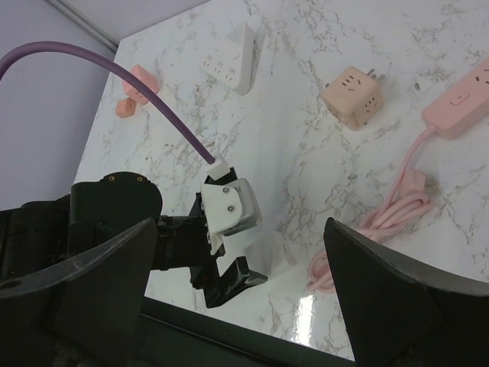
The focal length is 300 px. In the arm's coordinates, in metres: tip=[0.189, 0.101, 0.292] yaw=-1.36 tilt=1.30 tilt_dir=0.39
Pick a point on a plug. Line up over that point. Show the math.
Plug: pixel (279, 251)
Where the gripper would land: (363, 272)
Gap right in the picture: about -0.109 m
Gap up in the picture: about 0.035 m
Picture right, in the arm's axes = (cos(yaw), sin(yaw)) = (cos(-1.36), sin(-1.36)) = (0.209, -0.978)
Picture up, in the arm's axes = (-sin(yaw), cos(yaw)) = (0.978, 0.209)
Move = gap right * picture right + gap up * picture up = -0.109 * (0.209, -0.978) + 0.035 * (0.978, 0.209) = (0.011, 0.114) m
Goal = tip + move = (0.189, 0.101) + (0.011, 0.114) = (0.200, 0.215) m
Length of the move = sqrt(0.011^2 + 0.114^2) = 0.115 m
Already lined up (within 0.02 m)? 0.115 >= 0.02, so no
